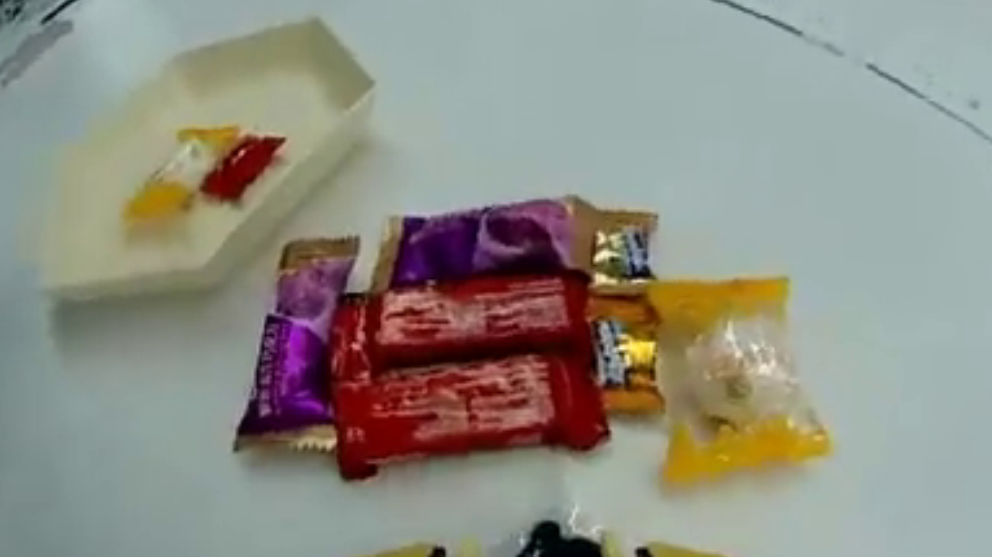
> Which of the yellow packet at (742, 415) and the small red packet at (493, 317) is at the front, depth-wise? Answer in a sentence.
For the yellow packet at (742, 415) versus the small red packet at (493, 317), closer to the camera is the yellow packet.
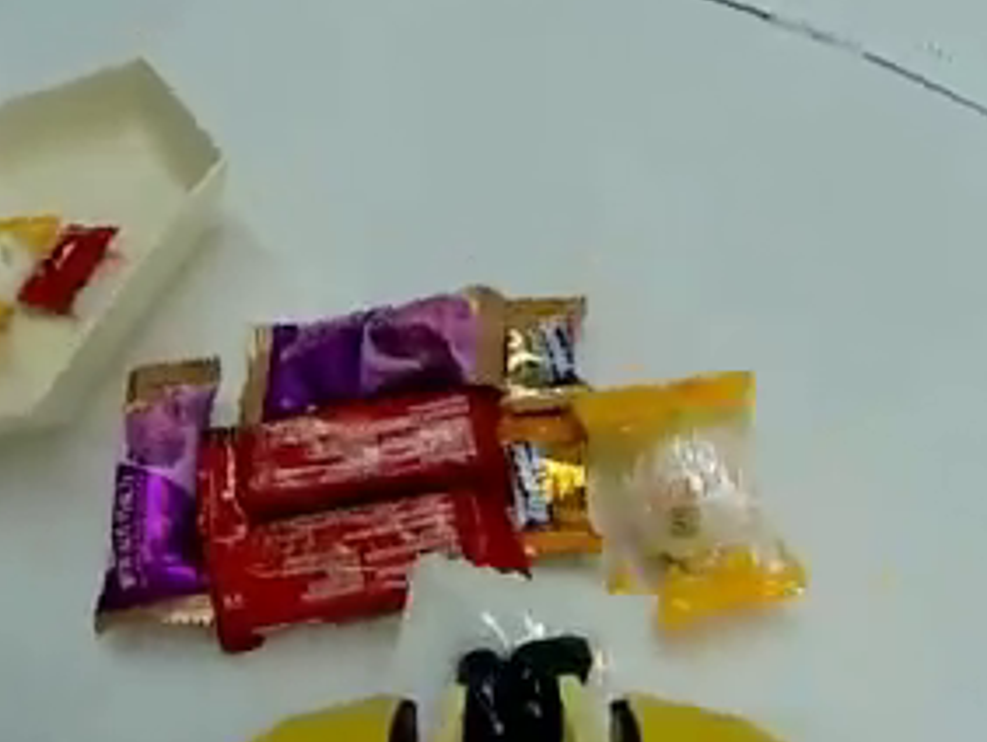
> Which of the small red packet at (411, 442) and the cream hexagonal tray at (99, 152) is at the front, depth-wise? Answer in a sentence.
For the small red packet at (411, 442) versus the cream hexagonal tray at (99, 152), closer to the camera is the small red packet.
